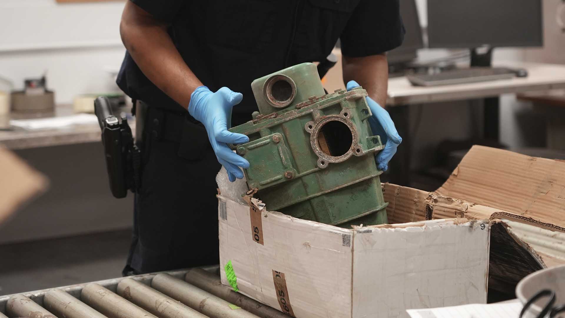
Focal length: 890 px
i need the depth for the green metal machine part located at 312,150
about 1.71 m

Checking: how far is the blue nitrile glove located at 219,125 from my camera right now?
about 1.75 m

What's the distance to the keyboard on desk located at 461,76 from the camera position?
about 3.42 m

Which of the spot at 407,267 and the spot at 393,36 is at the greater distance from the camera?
the spot at 393,36

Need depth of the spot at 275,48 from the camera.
about 1.98 m

